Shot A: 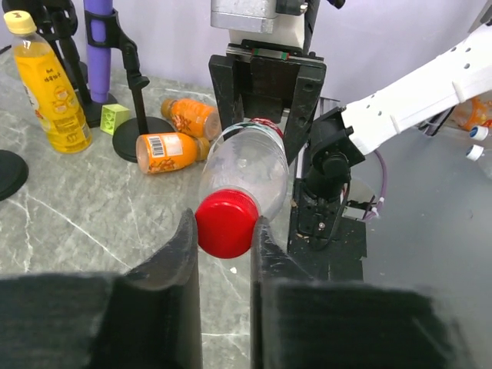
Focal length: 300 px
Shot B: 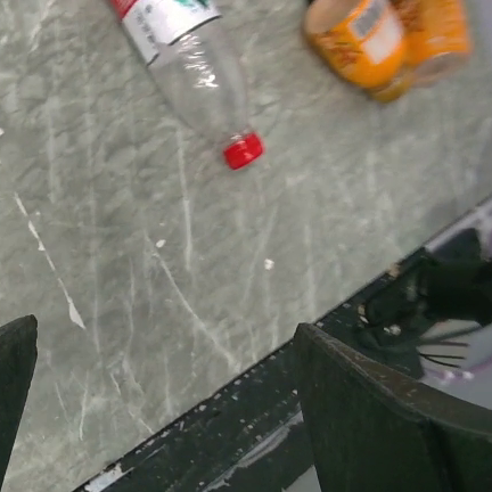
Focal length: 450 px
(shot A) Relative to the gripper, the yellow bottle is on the left.
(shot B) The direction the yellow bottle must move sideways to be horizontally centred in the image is left.
